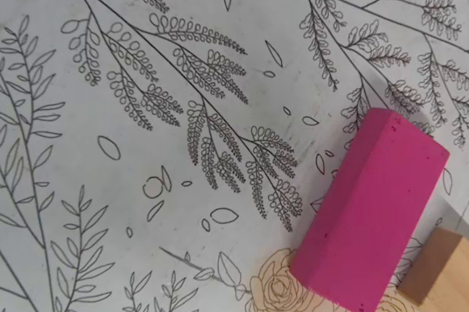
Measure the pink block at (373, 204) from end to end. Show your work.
True size ≈ 5.9 cm
Endpoints: (328, 298), (412, 125)
Size in the image = √((412 - 328)² + (298 - 125)²) = 192 px
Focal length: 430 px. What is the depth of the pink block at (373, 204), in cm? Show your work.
Depth = focal length × true size / size in the image = 430 × 5.9 / 192 = 13.2 cm
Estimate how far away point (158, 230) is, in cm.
12.9
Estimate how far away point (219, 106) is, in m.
0.13
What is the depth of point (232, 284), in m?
0.14
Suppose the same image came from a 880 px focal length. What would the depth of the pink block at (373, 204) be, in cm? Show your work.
Depth = focal length × true size / size in the image = 880 × 5.9 / 192 = 27.0 cm
